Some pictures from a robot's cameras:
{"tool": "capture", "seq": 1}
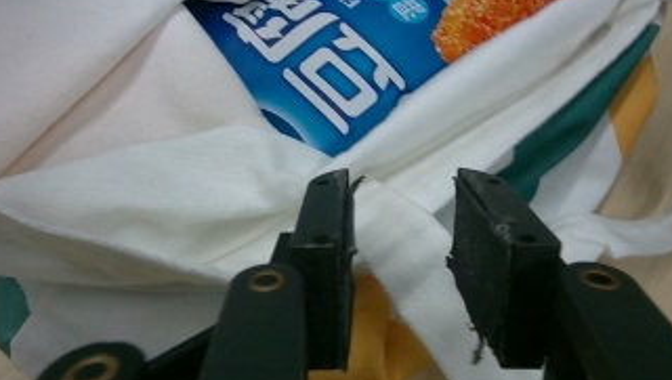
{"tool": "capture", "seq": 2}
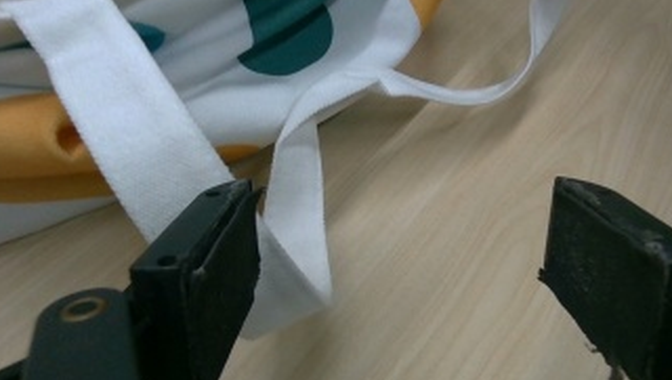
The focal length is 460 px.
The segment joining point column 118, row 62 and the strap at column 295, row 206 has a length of 0.076 metres.
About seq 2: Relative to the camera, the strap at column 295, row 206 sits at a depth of 0.170 metres.
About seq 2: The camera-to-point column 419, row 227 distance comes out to 0.208 metres.
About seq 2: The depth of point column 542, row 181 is 0.228 metres.
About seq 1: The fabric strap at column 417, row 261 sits 0.100 metres from the camera.
